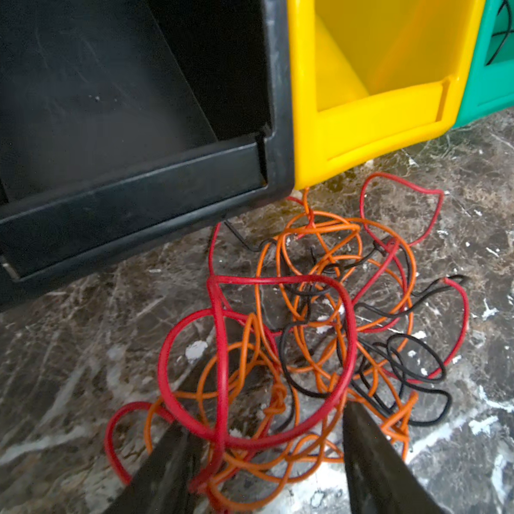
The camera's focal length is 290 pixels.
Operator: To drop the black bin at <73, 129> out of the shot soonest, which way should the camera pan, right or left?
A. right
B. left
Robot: A
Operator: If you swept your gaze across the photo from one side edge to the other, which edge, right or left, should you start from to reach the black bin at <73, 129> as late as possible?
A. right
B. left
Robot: A
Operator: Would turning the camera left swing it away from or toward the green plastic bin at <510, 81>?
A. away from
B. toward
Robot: A
